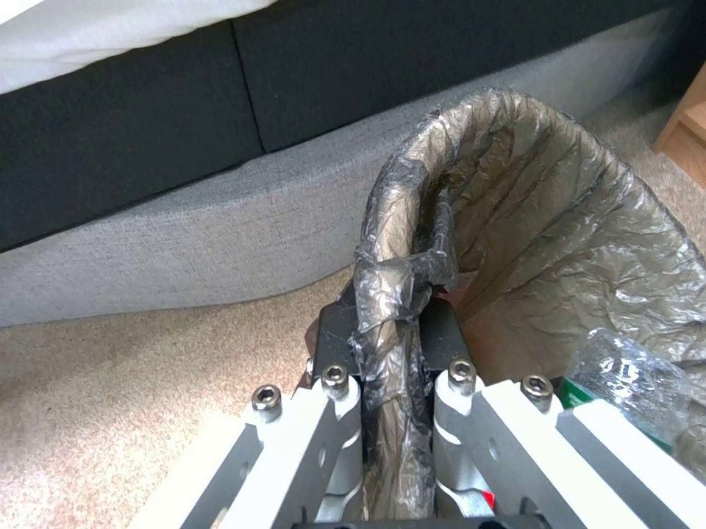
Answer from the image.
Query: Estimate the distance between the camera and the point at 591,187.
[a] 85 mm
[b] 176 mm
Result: [b] 176 mm
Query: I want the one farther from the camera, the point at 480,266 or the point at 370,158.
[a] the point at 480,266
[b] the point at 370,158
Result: [b] the point at 370,158
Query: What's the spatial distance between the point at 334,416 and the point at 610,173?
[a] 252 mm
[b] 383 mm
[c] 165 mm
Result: [c] 165 mm
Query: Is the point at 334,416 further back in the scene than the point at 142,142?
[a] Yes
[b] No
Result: [b] No
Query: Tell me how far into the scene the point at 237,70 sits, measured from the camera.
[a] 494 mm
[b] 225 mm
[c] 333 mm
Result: [c] 333 mm
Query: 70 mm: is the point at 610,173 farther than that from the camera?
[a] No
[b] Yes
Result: [b] Yes
